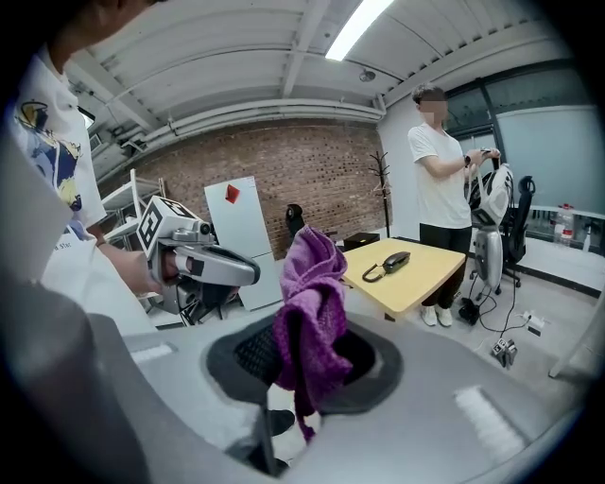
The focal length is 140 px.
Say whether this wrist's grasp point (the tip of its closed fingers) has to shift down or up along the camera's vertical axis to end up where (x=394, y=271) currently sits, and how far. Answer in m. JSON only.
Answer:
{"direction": "down", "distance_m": 0.098}

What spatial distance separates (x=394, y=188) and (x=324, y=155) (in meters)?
1.60

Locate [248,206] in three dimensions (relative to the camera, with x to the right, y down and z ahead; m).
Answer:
(-0.609, -0.345, 1.402)

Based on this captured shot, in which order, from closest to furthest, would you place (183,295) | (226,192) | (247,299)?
1. (183,295)
2. (226,192)
3. (247,299)

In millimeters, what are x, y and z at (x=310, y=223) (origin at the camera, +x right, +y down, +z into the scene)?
(66, -262, 2305)

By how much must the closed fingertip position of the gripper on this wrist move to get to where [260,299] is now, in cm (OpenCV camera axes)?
(-55.0, 67.0, 149.5)

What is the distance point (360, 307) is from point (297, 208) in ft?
4.49

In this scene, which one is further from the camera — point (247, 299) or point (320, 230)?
point (320, 230)

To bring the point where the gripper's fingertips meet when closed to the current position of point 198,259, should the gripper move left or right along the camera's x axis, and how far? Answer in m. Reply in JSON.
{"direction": "left", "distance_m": 0.103}

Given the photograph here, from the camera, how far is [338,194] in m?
2.37

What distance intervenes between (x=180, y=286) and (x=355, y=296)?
175.0cm

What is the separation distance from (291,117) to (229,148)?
110.3cm

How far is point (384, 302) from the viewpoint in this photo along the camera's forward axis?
443 mm

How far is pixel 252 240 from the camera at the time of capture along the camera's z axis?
147.2 centimetres

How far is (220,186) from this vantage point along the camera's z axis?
126.9 cm

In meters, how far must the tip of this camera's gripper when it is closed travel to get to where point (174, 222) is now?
0.17

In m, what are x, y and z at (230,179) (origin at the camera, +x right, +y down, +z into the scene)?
(-1.100, -0.872, 1.817)

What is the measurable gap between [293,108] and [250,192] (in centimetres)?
147.3

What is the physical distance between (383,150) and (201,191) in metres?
3.43

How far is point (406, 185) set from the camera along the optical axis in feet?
7.48

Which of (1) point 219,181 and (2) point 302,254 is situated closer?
(2) point 302,254

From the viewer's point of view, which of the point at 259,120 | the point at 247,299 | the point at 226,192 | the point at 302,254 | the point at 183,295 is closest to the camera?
the point at 302,254

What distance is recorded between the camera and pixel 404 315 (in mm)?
376

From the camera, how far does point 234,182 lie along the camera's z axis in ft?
4.31

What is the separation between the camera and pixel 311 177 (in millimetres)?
2174

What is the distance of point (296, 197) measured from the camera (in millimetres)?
2158
